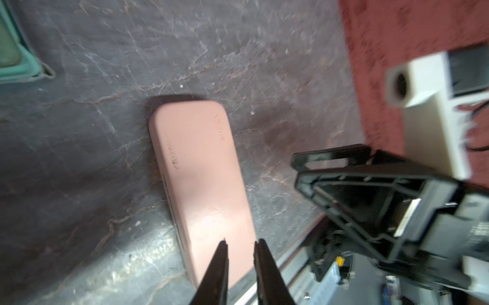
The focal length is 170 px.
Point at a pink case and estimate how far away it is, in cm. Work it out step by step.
Pixel: (191, 134)
Endpoints: (169, 203), (243, 183)
Span in the image = sqrt((243 - 169)^2 + (203 - 183)^2) = 77 px
Physical span ≈ 7.1 cm
Distance from the camera = focal length * physical span / span in the image = 170 * 7.1 / 77 = 15.7 cm
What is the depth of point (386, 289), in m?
0.443
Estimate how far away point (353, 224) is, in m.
0.126
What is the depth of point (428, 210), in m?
0.104
